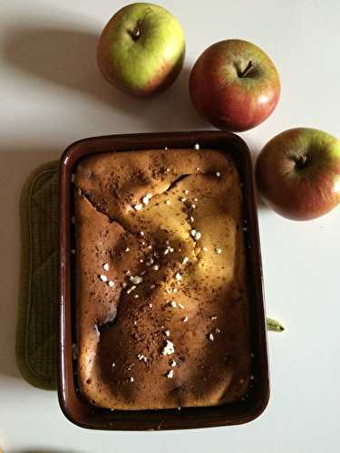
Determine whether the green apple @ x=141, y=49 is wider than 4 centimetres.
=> Yes.
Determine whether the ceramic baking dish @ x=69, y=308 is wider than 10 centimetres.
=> Yes.
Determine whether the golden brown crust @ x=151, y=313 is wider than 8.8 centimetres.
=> Yes.
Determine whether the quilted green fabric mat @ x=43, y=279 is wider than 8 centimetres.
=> Yes.
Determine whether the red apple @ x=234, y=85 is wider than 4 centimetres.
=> Yes.
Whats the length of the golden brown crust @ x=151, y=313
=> 206 millimetres.
